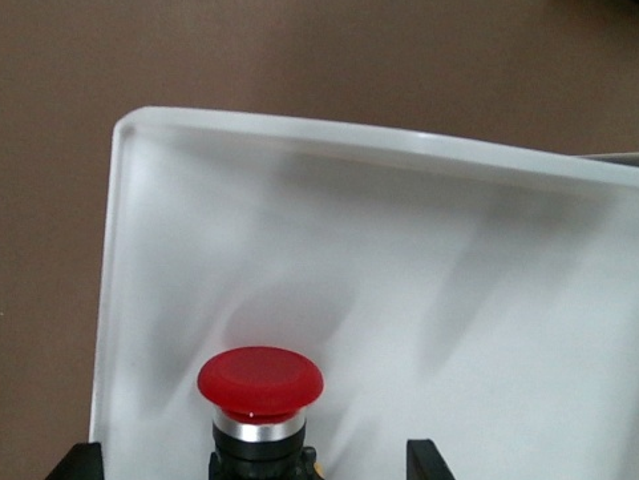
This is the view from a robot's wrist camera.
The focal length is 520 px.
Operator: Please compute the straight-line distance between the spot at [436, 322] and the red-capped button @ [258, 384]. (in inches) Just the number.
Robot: 2.8
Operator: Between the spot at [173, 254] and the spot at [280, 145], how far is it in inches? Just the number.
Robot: 2.0
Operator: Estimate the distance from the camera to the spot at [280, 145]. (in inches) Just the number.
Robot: 6.0
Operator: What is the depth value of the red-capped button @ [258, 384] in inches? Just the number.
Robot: 6.2
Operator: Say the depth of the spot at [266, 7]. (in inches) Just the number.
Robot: 11.6
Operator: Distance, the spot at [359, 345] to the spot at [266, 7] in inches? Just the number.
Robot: 8.1
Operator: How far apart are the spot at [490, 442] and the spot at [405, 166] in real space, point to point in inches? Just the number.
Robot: 4.5
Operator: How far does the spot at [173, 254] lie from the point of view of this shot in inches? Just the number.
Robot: 6.6
